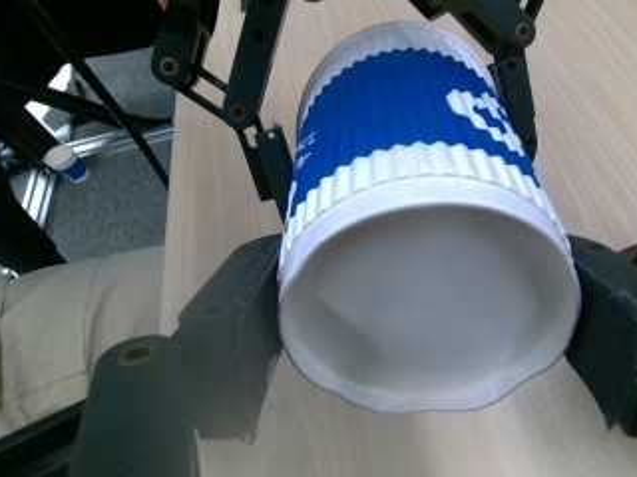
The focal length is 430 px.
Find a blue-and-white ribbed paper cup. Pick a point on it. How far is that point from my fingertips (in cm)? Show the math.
Where the fingertips would meet: at (413, 262), depth ≈ 11.2 cm
Blue-and-white ribbed paper cup: at (430, 289), depth ≈ 7.6 cm
Ahead = object depth − fingertip depth = 7.6 − 11.2 = -3.6 cm
Right of the fingertips ≈ 0.0 cm
Down from the fingertips ≈ 0.3 cm
Distance = √(ahead² + right² + down²) = √((-3.6)² + 0.0² + 0.3²) = 3.6 cm
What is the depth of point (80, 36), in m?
1.24
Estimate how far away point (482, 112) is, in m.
0.09
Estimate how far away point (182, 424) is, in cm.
5.4
